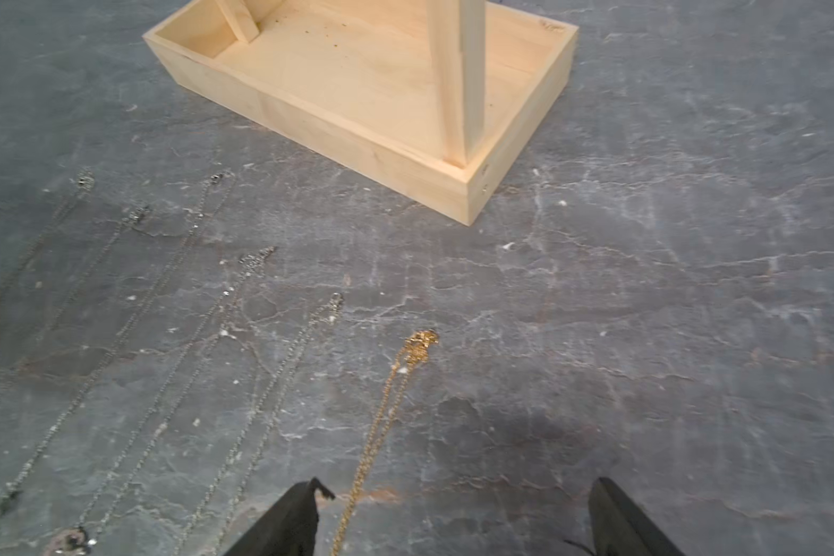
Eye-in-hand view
Q1. Camera frame question: should the TCP go up or down to point at the post @ 461,87?
A1. Up.

Q2. how far left right up down to get on the jewelry display stand @ 415,89
A2. Left by 32 millimetres / up by 107 millimetres.

Q3. what is distance of the jewelry display stand @ 415,89 to the camera
A3. 290 millimetres.

